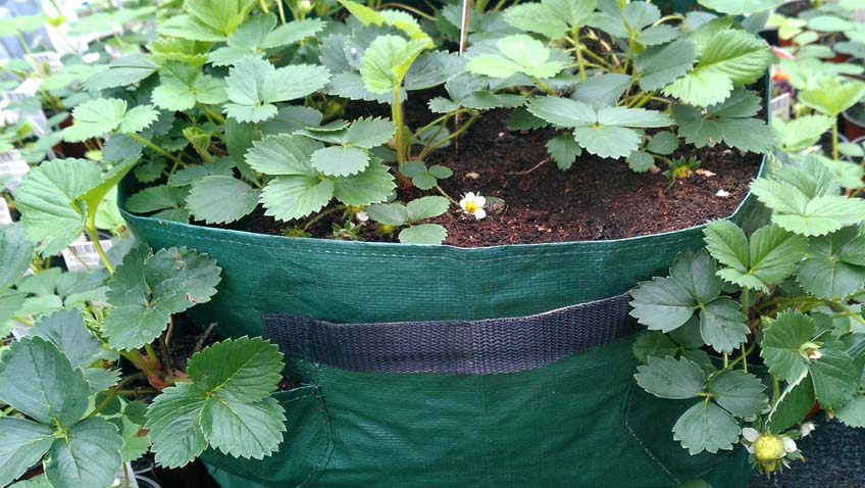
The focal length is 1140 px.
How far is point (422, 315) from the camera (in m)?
0.577
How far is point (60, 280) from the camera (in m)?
0.733
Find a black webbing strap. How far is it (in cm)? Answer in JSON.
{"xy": [452, 340], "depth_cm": 57.7}
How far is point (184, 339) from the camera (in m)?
0.670
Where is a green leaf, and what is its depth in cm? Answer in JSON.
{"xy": [599, 124], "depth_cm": 62.1}
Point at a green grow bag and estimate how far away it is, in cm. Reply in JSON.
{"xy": [452, 363], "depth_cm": 58.5}
